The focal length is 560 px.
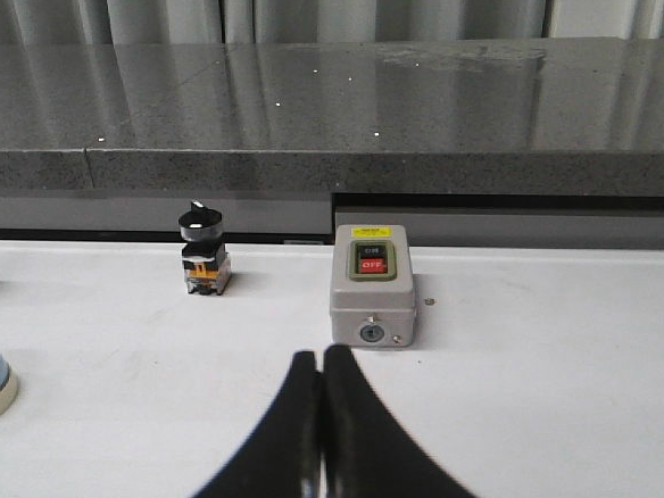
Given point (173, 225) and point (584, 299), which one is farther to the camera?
point (173, 225)

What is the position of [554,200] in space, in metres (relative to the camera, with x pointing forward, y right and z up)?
(0.512, 0.200, 0.044)

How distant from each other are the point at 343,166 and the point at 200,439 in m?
0.26

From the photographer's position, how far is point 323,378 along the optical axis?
98 millimetres

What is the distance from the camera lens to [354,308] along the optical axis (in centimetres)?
38.3

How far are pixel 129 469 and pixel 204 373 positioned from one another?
0.08 meters

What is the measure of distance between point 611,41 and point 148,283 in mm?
877

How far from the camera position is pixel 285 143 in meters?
0.51

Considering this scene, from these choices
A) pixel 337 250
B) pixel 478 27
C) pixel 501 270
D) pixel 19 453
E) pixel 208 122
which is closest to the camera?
pixel 19 453

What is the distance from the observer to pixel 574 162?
18.51 inches

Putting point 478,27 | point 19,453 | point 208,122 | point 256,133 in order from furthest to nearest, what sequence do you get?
point 478,27, point 208,122, point 256,133, point 19,453

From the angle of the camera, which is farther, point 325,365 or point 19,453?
point 19,453

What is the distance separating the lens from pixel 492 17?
1.05 m

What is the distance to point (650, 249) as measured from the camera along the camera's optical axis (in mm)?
523

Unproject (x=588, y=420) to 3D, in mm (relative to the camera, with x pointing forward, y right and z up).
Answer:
(340, 151, -101)

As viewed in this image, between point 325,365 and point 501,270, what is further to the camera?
point 501,270

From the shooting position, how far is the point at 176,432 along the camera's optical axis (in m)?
0.34

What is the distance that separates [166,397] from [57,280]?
0.20 m

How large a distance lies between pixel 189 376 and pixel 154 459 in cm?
6.9

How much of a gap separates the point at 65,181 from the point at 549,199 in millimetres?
443

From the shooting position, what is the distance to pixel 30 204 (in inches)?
21.54

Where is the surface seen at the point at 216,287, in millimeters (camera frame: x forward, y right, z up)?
(460, -95, -31)

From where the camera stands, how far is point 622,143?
0.48 m
